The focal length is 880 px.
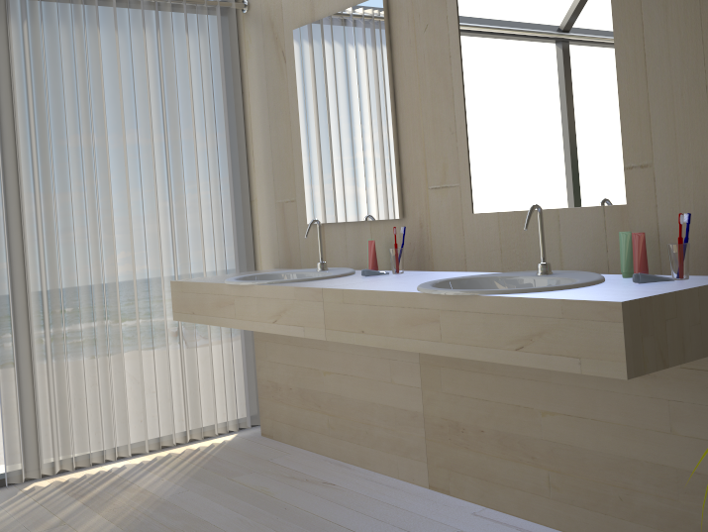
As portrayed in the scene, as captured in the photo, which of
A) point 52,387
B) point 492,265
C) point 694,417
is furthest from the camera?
point 52,387

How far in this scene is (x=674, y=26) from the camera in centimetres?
236

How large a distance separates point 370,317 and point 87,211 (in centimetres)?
166

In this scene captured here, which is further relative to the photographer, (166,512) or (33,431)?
(33,431)

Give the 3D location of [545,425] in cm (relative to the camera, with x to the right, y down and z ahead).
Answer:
(59, 49, 273)

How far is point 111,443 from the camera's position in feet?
12.6

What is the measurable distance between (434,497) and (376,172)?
4.07 feet

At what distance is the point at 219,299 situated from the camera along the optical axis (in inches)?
140

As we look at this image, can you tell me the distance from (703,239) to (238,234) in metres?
2.40

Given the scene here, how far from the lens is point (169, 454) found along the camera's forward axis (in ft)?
13.1

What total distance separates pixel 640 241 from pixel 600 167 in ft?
1.14

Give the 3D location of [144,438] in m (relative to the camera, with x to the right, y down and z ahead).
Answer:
(-0.92, 0.75, 3.93)

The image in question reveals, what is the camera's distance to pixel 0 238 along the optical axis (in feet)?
11.7

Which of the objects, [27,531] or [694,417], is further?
[27,531]

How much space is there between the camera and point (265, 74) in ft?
13.5

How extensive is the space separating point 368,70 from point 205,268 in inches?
49.4

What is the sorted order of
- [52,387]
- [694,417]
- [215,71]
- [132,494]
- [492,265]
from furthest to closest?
1. [215,71]
2. [52,387]
3. [132,494]
4. [492,265]
5. [694,417]

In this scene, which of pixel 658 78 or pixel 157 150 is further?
pixel 157 150

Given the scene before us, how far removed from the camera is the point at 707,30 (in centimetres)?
228

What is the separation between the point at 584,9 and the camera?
2.60 meters

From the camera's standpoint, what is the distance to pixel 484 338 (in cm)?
234

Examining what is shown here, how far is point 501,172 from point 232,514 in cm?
151

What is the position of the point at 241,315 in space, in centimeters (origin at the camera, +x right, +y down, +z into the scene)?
(-44, 19, 342)
